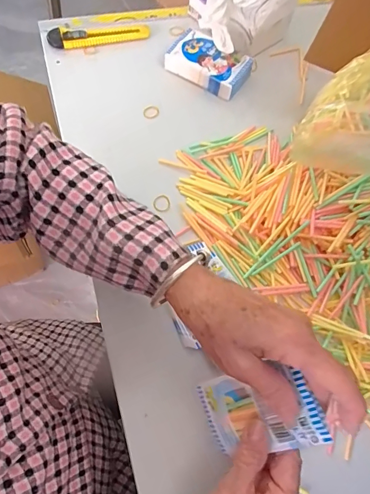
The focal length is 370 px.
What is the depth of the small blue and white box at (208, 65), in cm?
51.7
